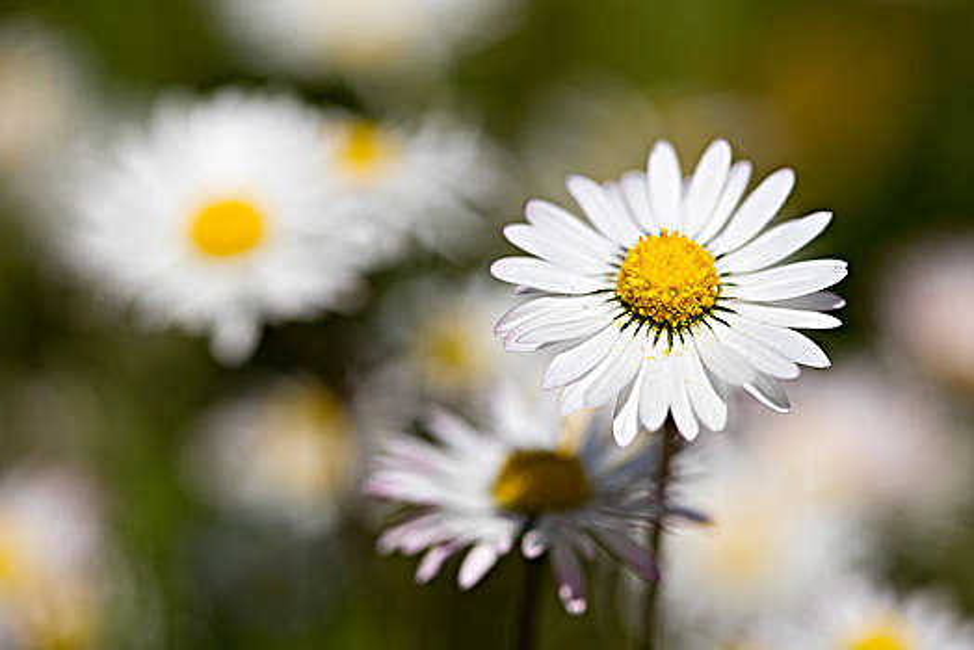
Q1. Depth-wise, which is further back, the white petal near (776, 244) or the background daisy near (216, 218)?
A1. The background daisy

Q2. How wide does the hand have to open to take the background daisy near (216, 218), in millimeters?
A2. ~24 millimeters

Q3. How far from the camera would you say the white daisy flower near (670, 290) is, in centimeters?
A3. ~12.5 centimeters

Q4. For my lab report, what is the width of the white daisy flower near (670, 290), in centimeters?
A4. ~2.2 centimeters

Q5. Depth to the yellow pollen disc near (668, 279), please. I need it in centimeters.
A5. ~12.5 centimeters

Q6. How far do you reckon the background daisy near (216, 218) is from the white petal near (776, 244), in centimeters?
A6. ~7.6 centimeters

